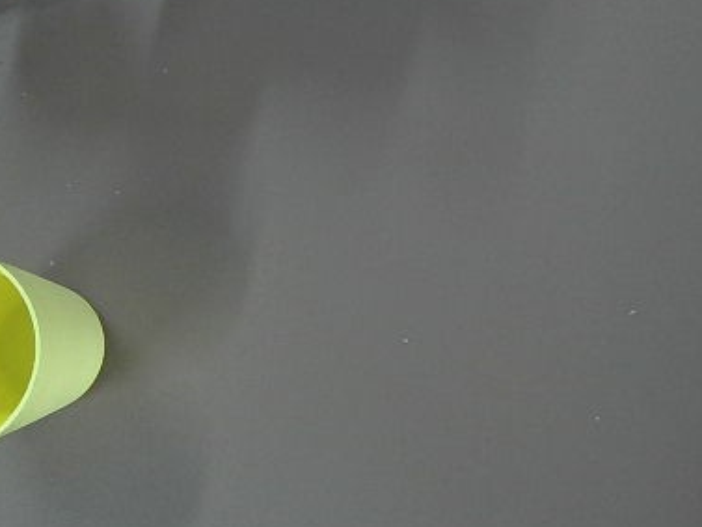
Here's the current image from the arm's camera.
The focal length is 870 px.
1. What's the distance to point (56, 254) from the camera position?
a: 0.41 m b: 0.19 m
a
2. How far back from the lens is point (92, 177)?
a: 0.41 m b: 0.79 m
a
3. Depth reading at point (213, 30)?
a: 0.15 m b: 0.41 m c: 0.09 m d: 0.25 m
b
